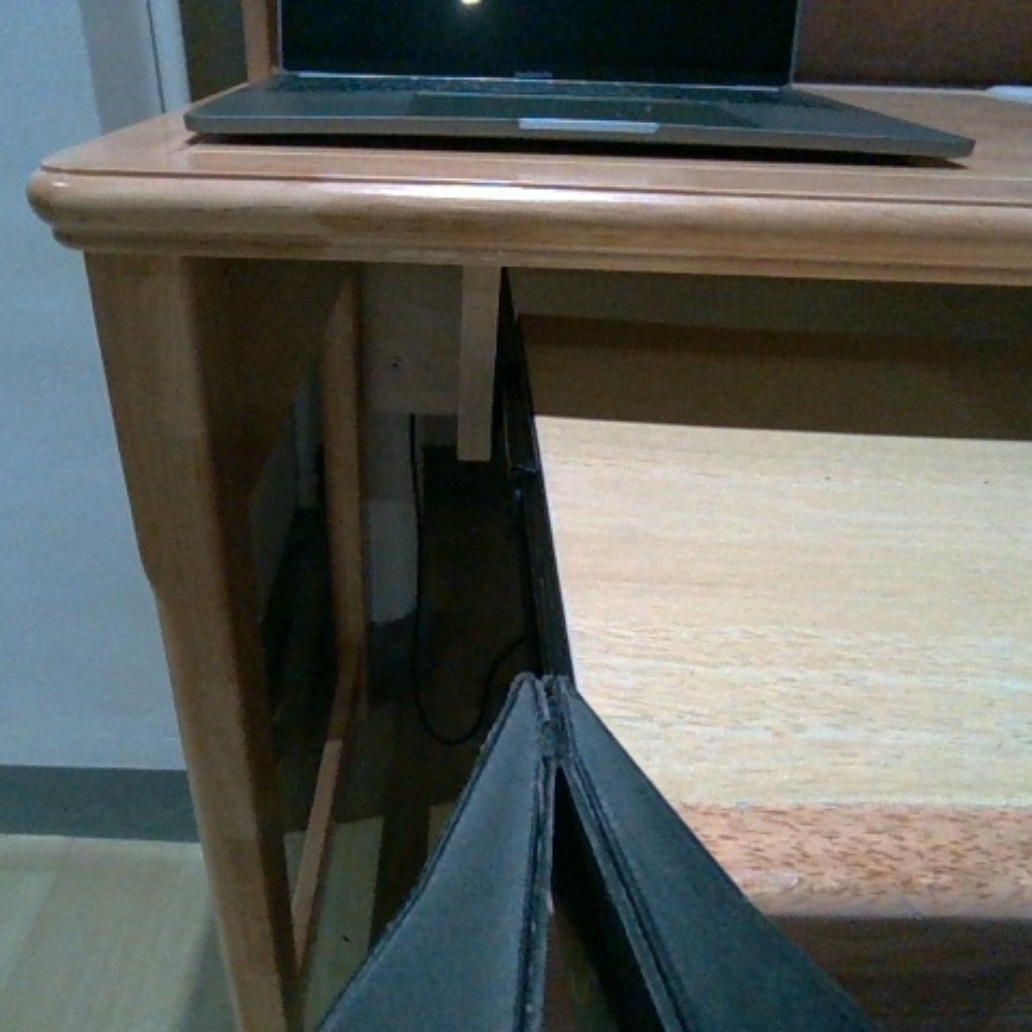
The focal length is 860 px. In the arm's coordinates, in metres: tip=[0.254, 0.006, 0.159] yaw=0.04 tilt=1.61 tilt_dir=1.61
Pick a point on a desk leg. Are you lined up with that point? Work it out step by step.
Desk leg: at (185, 605)
Where the gripper would land if lowered vertically: (505, 1021)
Error right in the picture ≈ -0.123 m
Error up in the picture ≈ 0.233 m
Picture right, in the arm's axes = (cos(yaw), sin(yaw)) = (cos(0.04), sin(0.04)) = (0.999, 0.040)
Picture up, in the arm's axes = (-sin(yaw), cos(yaw)) = (-0.040, 0.999)
Move = error right × picture right + error up × picture up = -0.123 × (0.999, 0.040) + 0.233 × (-0.040, 0.999) = (-0.132, 0.228) m
Target = tip + move = (0.254, 0.006) + (-0.132, 0.228) = (0.122, 0.234) m
Distance to move = √((-0.132)² + 0.228²) = 0.263 m
Lined up (within 0.02 m)? 0.263 ≥ 0.02, so no
